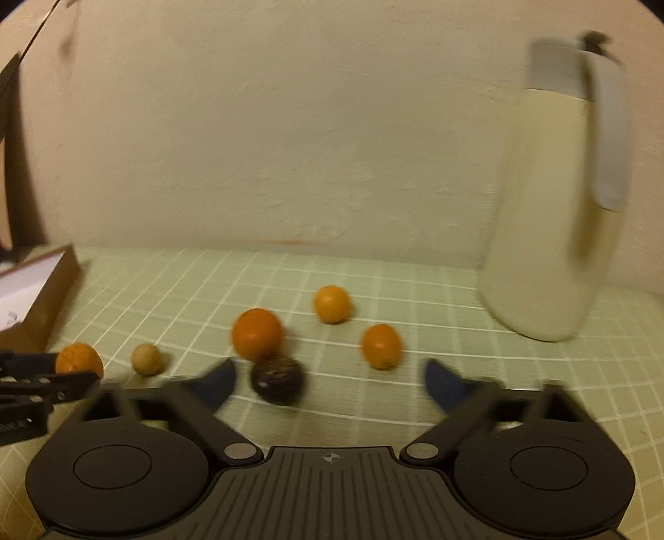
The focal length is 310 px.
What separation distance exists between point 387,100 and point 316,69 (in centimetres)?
8.4

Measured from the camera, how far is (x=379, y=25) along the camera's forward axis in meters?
0.23

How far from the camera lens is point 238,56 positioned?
10.78 inches

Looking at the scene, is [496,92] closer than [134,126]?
Yes

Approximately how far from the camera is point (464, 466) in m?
0.05

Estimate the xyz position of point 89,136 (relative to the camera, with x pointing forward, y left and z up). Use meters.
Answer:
(0.350, 0.401, 0.251)

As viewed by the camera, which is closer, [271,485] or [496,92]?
[271,485]

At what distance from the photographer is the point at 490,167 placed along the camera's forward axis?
0.30 meters

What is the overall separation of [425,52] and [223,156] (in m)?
0.27

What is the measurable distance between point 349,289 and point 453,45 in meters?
0.29

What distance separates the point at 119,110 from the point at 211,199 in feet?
0.71

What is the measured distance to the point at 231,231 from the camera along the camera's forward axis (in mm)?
409

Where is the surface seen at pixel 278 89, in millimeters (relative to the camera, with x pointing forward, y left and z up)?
(294, 59, 223)

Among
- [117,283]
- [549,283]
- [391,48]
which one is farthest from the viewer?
[117,283]

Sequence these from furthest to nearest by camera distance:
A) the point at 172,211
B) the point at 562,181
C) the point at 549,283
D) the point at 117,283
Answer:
the point at 172,211 > the point at 117,283 > the point at 549,283 > the point at 562,181

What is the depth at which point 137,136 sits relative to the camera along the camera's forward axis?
0.35 metres

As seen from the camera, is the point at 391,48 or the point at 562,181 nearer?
the point at 562,181

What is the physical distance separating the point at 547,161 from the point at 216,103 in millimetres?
354

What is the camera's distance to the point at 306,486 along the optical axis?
0.05 m

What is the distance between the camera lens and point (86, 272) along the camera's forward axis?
1.206ft

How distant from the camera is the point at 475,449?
5.5cm

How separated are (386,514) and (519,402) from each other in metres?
0.06

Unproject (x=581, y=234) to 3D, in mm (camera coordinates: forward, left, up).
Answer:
(175, -187, 40)
